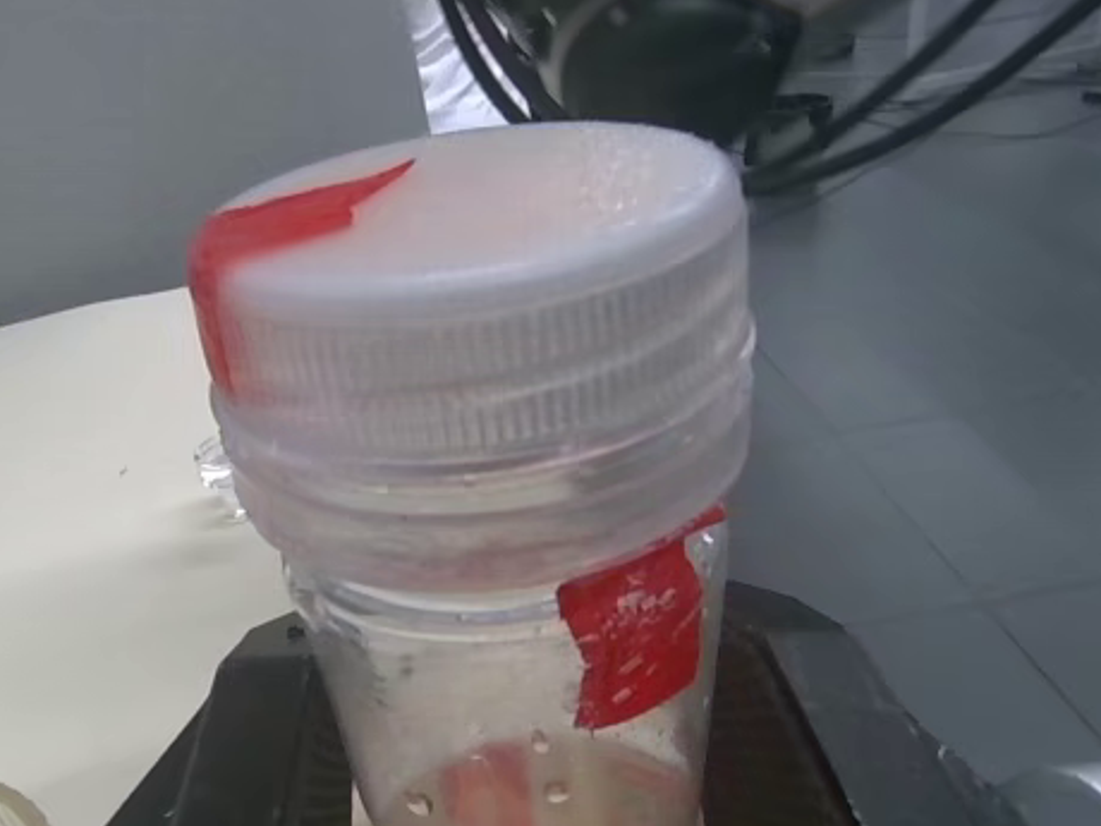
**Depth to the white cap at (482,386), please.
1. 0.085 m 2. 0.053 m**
2.

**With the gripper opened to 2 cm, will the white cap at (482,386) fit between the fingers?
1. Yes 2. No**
2.

